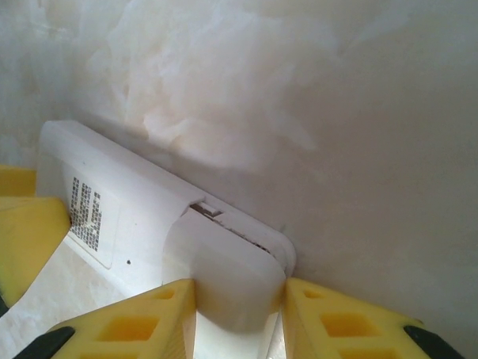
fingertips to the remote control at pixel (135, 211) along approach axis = 2.3 centimetres
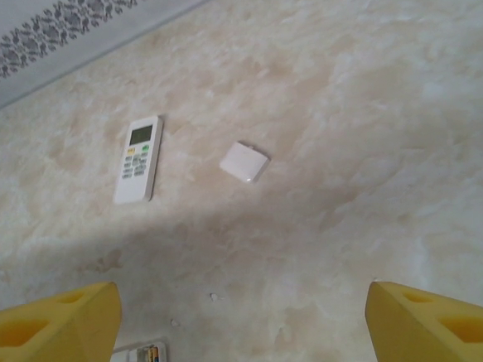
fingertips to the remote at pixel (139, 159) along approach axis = 33.7 centimetres
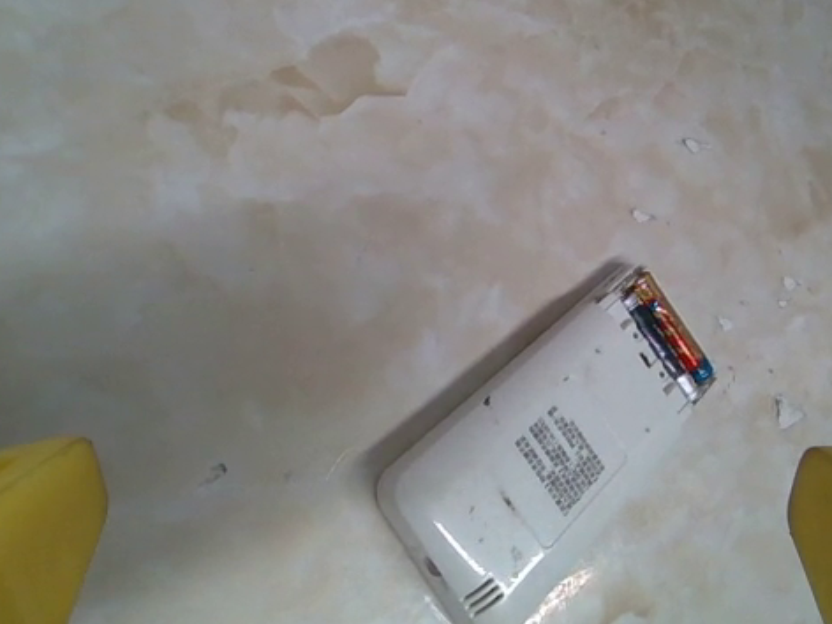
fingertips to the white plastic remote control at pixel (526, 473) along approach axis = 7.5 centimetres
